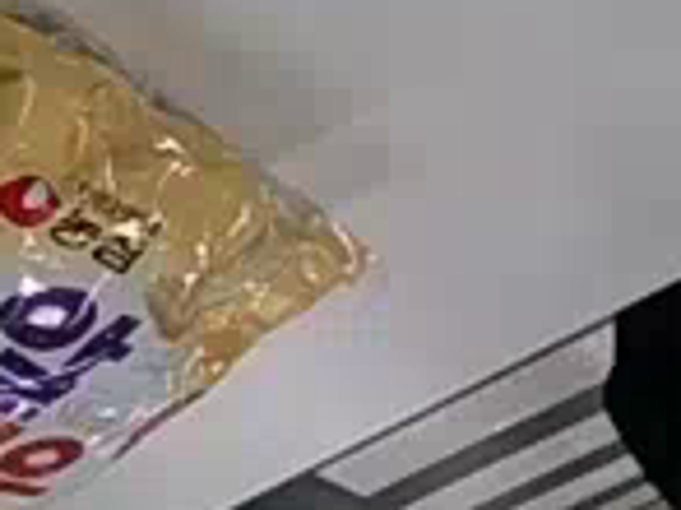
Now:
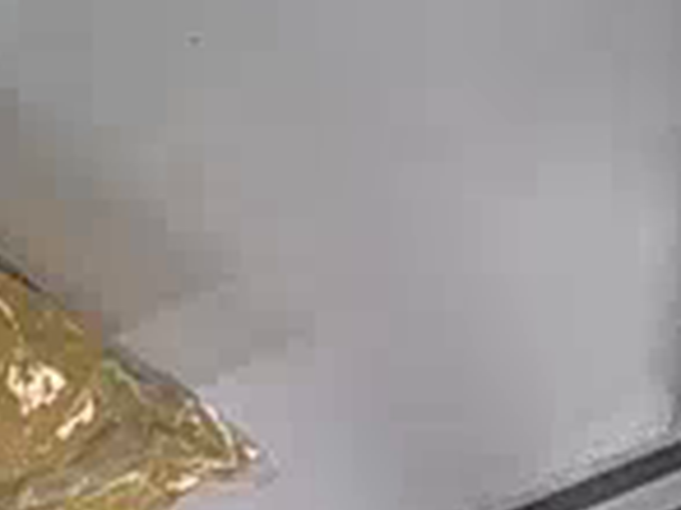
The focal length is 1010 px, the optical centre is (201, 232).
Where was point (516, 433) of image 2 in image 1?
[572, 267]
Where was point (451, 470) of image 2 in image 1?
[518, 304]
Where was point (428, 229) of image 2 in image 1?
[488, 84]
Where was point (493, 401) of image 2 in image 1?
[550, 236]
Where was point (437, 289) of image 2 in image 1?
[498, 136]
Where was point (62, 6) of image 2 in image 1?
out of view
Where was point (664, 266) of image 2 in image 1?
out of view
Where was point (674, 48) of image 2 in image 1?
out of view
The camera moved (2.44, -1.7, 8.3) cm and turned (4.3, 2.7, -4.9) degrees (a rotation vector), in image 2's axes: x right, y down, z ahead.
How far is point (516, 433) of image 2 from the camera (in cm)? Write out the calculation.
In image 1: (572, 267)
Lens distortion: small
Without the rotation = (572, 267) rotated by (-4.3, -2.7, 4.9) degrees = (514, 371)
Disparity in y = 371 − 433 = -62 px
Pixels from centre = 371 − 232 = 139 px
Depth = (focal length × move down − pixels from centre × move ahead) ÷ disparity = (1010 × (-1.7) − 139 × 8.3) ÷ (-62) = (-1717 − 1153.7) ÷ (-62) = -2870.7 ÷ (-62) = 46.3 cm
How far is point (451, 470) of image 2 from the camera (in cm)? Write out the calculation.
In image 1: (518, 304)
Lens distortion: small
Without the rotation = (518, 304) rotated by (-4.3, -2.7, 4.9) degrees = (459, 404)
Disparity in y = 404 − 470 = -66 px
Pixels from centre = 404 − 232 = 172 px
Depth = (focal length × move down − pixels from centre × move ahead) ÷ disparity = (1010 × (-1.7) − 172 × 8.3) ÷ (-66) = (-1717 − 1427.6) ÷ (-66) = -3144.6 ÷ (-66) = 47.6 cm
